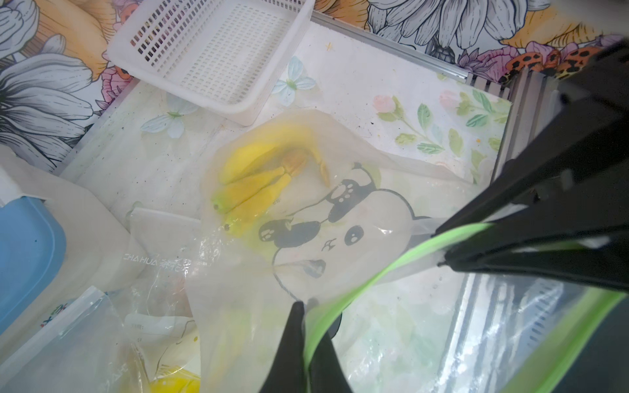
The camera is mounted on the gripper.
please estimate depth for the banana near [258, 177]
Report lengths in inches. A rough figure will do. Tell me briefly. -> The banana near [258, 177] lies at roughly 15 inches from the camera.
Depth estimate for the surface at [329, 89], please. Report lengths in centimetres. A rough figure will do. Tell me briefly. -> The camera sees the surface at [329, 89] at a depth of 46 centimetres.
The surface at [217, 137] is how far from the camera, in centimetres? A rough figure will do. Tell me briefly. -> The depth of the surface at [217, 137] is 43 centimetres.
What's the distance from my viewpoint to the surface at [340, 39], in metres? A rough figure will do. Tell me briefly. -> The z-distance from the camera to the surface at [340, 39] is 0.49 metres.
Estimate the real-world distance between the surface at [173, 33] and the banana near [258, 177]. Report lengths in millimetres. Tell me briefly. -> The distance from the surface at [173, 33] to the banana near [258, 177] is 325 millimetres.
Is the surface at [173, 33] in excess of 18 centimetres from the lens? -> Yes
